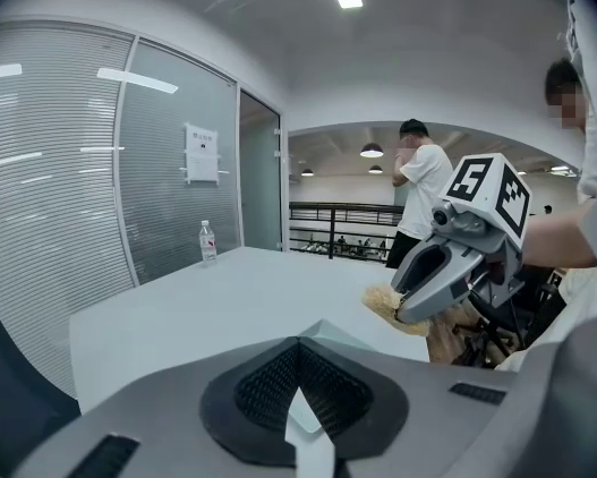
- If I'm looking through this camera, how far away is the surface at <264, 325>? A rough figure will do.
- 35 centimetres
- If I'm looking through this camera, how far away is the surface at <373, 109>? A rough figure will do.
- 152 centimetres
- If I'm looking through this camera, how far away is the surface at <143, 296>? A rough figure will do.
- 43 centimetres
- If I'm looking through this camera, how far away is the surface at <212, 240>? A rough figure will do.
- 71 centimetres
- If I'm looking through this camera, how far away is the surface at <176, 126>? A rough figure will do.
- 91 centimetres
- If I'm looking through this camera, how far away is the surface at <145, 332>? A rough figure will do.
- 28 centimetres
